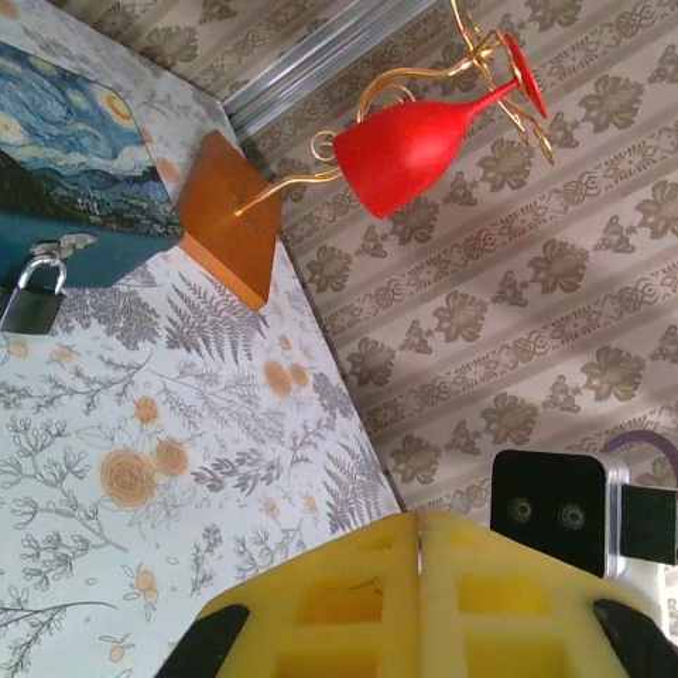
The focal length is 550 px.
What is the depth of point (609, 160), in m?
0.636
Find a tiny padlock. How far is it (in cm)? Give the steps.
Pixel: (30, 311)
Opposite edges: (17, 332), (60, 261)
Apparent size = sqrt((60 - 17)**2 + (332 - 261)**2) = 83 px
Real size ~ 4.9 cm
Distance = focal length * real size / apparent size = 550 * 4.9 / 83 = 32.5 cm
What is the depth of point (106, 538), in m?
0.327
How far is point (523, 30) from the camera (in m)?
0.663
